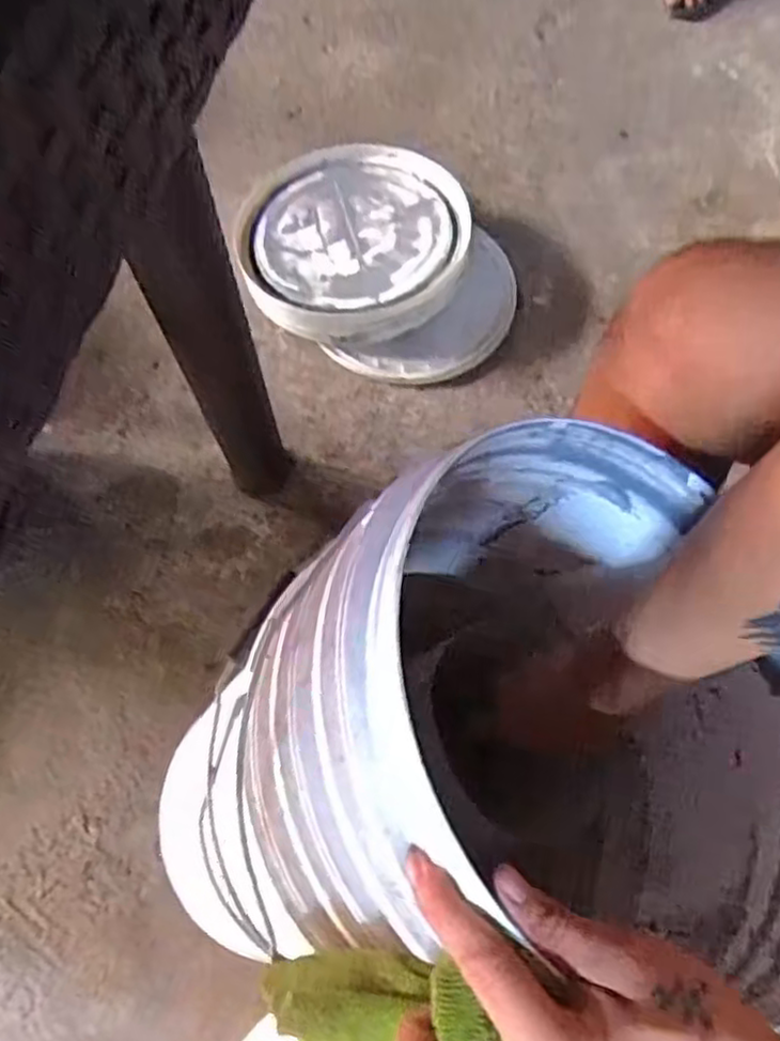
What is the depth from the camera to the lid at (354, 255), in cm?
105.4
